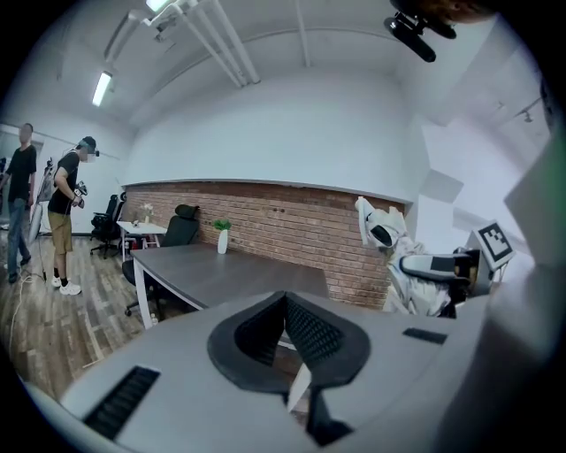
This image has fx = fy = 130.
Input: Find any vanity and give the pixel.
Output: Can't see any vanity.
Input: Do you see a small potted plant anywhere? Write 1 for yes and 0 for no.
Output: 1
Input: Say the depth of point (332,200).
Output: 42.8 inches.
